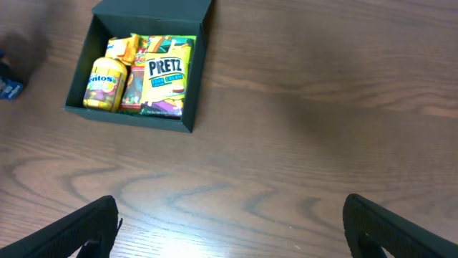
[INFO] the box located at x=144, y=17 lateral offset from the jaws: Left: 14.6 cm
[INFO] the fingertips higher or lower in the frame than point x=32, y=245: Higher
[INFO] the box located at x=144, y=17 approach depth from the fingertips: 37.2 cm
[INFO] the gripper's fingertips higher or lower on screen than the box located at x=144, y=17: Lower
